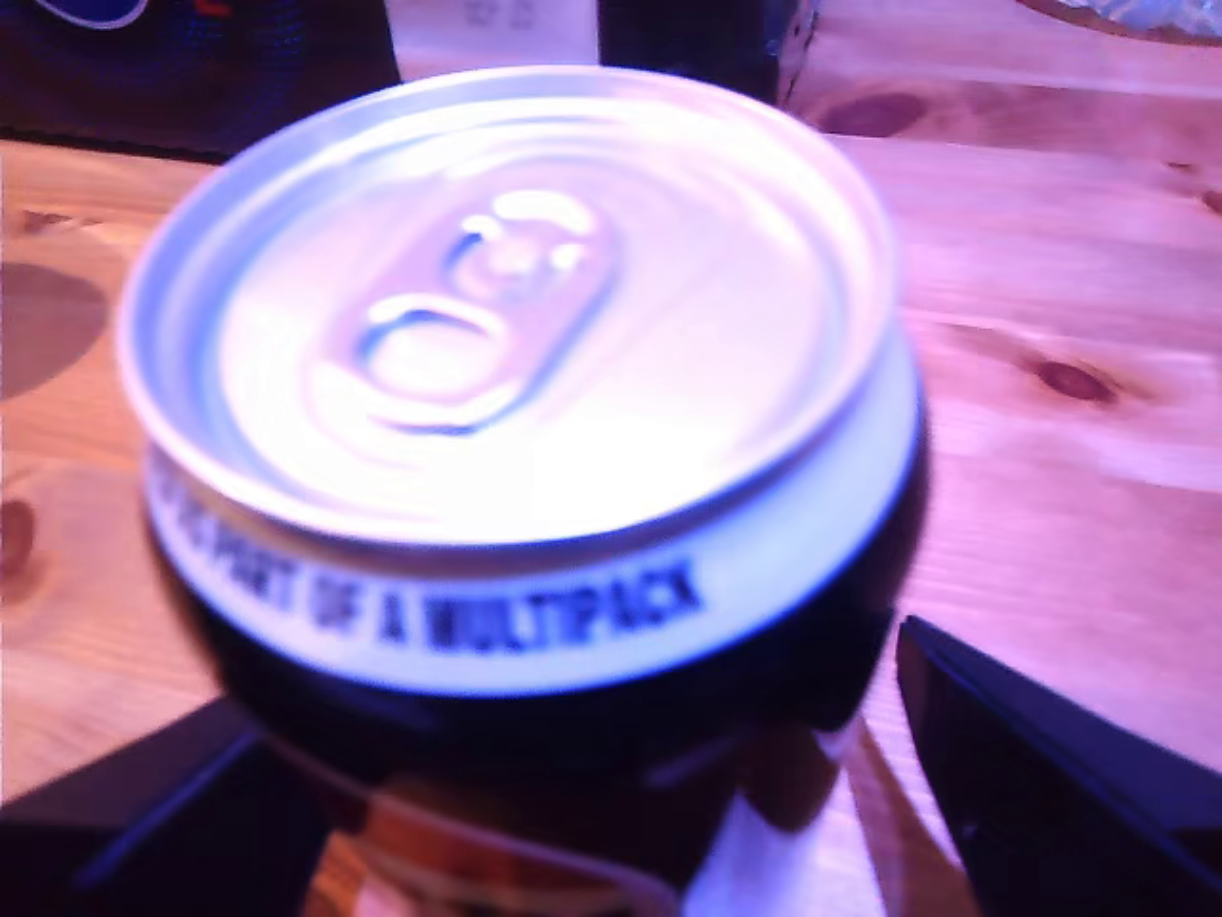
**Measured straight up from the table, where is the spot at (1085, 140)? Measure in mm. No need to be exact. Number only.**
0

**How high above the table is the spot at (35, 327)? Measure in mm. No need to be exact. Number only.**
0

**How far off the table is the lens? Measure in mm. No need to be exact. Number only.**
147

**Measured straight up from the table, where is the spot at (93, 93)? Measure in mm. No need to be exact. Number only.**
24

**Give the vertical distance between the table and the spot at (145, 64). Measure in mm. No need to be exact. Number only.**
35

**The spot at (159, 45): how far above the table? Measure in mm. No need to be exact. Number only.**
41

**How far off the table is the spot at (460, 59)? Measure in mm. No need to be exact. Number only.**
44

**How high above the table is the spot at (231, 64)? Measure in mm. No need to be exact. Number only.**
37

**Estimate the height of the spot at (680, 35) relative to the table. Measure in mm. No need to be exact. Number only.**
52

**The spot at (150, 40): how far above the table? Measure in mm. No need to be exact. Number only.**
42

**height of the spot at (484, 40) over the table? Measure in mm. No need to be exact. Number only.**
49

